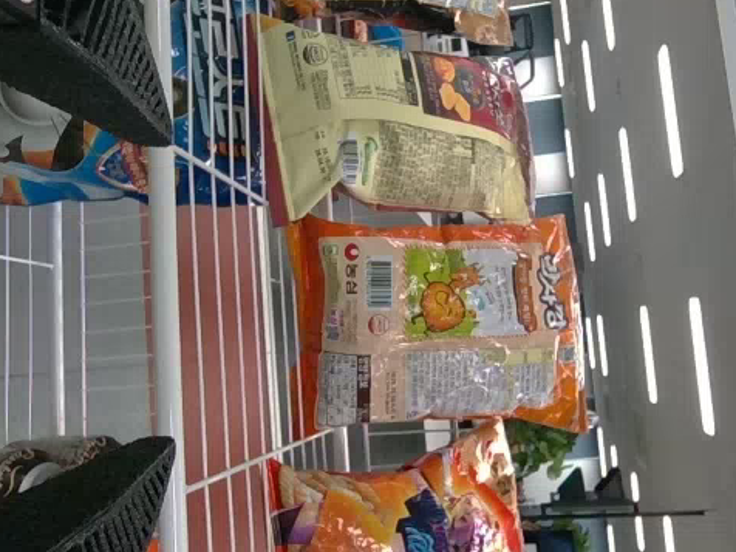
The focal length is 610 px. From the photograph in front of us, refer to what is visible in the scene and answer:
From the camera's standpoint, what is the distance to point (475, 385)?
1.424 feet

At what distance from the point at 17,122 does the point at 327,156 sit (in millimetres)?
233

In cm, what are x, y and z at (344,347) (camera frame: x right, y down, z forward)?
(-1.6, 4.9, 42.2)

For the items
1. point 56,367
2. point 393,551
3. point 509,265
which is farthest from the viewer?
point 56,367

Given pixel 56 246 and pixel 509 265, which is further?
pixel 56 246

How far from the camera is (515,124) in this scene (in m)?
0.523

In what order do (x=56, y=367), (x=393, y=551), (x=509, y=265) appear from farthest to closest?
(x=56, y=367) > (x=509, y=265) > (x=393, y=551)

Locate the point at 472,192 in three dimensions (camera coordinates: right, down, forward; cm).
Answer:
(8.3, -6.6, 47.8)

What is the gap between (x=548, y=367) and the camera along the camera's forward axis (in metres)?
0.442

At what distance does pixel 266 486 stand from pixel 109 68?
29.2 cm

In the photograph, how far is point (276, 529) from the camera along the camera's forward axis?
1.206 ft

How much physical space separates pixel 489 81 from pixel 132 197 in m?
0.302

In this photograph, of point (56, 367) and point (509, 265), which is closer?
point (509, 265)

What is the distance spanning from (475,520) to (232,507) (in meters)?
0.171

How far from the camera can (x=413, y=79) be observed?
0.446m

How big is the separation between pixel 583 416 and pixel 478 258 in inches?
5.98

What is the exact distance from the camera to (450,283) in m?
0.428

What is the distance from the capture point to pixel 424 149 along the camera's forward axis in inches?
17.59

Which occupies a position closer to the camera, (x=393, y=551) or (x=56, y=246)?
(x=393, y=551)

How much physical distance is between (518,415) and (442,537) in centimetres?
10.9

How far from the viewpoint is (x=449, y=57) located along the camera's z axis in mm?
484

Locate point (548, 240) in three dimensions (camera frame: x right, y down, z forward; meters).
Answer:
(0.140, -0.027, 0.464)

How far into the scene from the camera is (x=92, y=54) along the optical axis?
4.87 inches
